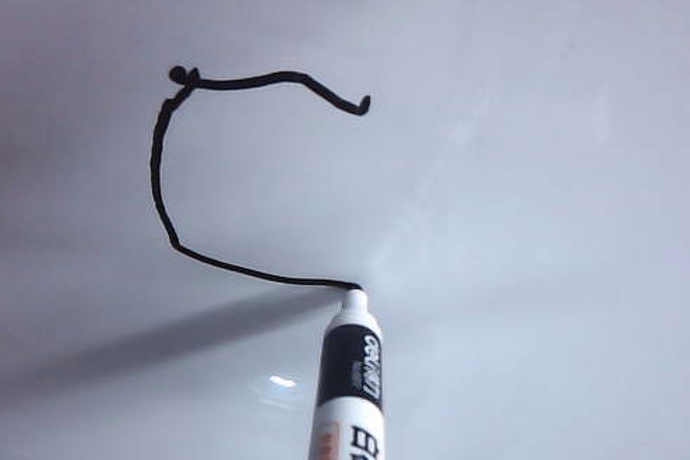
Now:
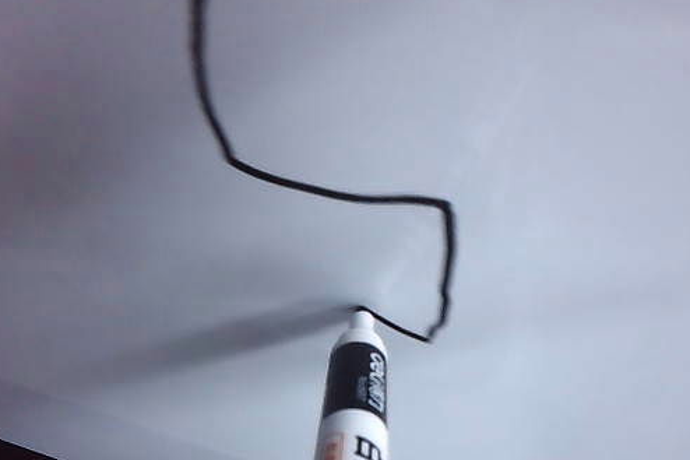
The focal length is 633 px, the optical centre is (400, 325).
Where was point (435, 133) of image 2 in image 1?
[344, 233]
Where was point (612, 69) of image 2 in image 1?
[473, 197]
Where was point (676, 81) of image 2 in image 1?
[518, 208]
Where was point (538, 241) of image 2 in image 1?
[428, 314]
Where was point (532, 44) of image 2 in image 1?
[415, 177]
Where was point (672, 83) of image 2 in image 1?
[516, 209]
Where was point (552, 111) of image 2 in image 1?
[432, 222]
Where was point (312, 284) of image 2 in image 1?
[241, 344]
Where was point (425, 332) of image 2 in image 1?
hidden
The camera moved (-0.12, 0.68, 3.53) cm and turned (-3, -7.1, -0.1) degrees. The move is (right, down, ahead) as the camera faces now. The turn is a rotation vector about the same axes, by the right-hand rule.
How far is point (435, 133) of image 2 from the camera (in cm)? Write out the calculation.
Same point in image 1: (344, 233)
Lens distortion: small
Corrected for the turn = (344, 233) rotated by (3, 7.1, 0.1) degrees = (423, 199)
Parallax in y = 199 - 133 = 66 px
Pixels from centre = 199 - 325 = -126 px
Depth = (focal length · move down - pixels from centre · move ahead) / parallax = (633 · 0.68 - (-126) · 3.53) / 66 = (430.44 - (-444.78)) / 66 = 875.22 / 66 = 13.3 cm
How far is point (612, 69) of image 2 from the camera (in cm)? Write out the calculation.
Same point in image 1: (473, 197)
Lens distortion: small
Corrected for the turn = (473, 197) rotated by (3, 7.1, 0.1) degrees = (556, 159)
Parallax in y = 159 - 69 = 90 px
Pixels from centre = 159 - 325 = -166 px
Depth = (focal length · move down - pixels from centre · move ahead) / parallax = (633 · 0.68 - (-166) · 3.53) / 90 = (430.44 - (-585.98)) / 90 = 1016.42 / 90 = 11.3 cm
